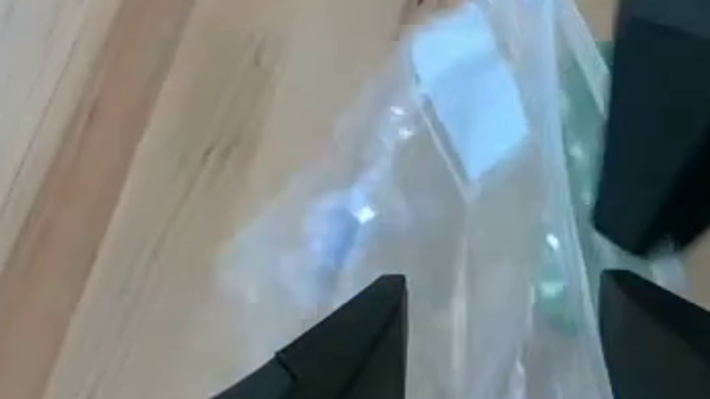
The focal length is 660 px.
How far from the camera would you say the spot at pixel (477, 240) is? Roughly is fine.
0.25m
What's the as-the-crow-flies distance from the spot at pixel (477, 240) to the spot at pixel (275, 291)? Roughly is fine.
0.08m
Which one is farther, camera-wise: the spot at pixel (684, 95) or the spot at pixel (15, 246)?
The spot at pixel (15, 246)
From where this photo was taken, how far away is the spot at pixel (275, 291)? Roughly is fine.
0.25m
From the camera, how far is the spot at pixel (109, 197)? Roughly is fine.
0.26m
